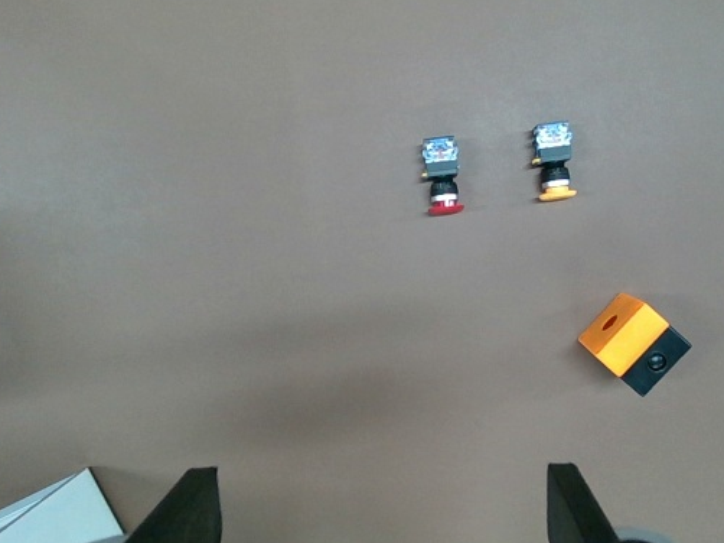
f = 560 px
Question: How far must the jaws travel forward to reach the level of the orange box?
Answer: 374mm from the fingertips.

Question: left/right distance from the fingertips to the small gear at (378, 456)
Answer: I can't answer that: there isn't a small gear in the photo.

